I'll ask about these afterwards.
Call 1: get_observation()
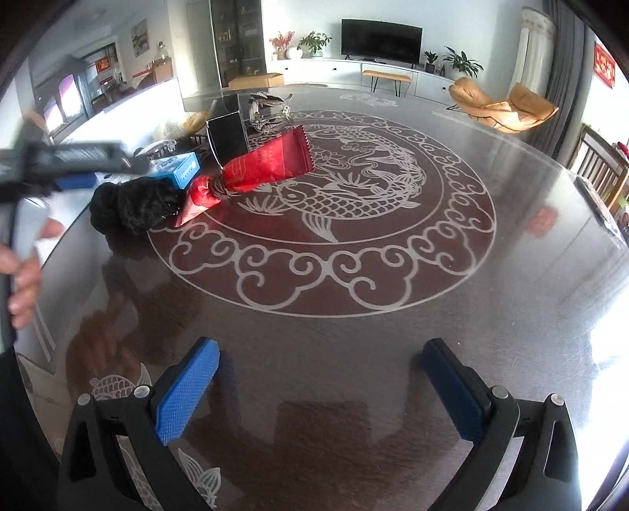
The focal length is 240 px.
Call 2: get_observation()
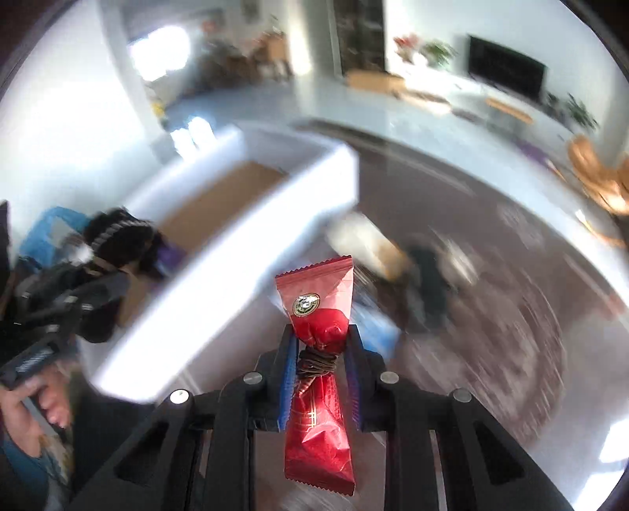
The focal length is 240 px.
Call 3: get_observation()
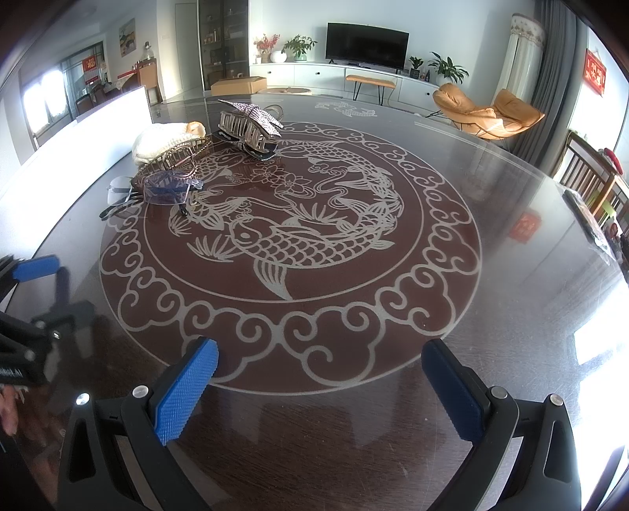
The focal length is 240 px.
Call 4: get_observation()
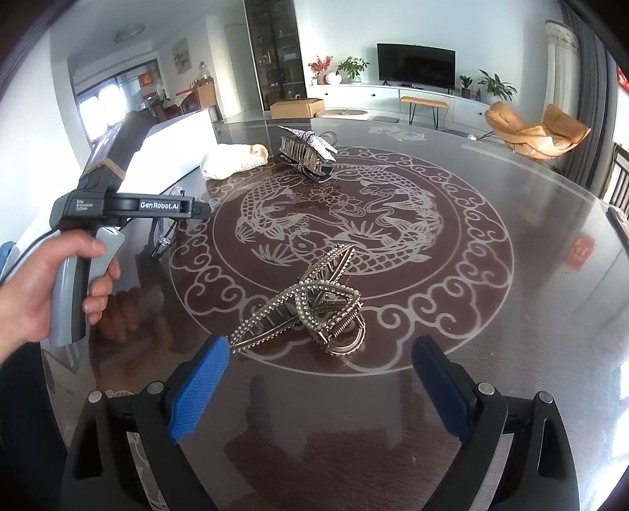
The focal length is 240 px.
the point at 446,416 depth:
66 millimeters
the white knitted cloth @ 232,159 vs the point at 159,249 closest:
The point at 159,249
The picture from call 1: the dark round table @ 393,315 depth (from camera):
125 millimeters
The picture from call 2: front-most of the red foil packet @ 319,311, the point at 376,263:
The red foil packet @ 319,311
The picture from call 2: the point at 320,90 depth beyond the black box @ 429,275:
2199 millimeters
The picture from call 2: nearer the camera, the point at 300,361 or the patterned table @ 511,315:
The point at 300,361
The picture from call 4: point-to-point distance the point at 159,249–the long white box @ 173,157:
210 millimeters
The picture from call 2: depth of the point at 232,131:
491 millimeters
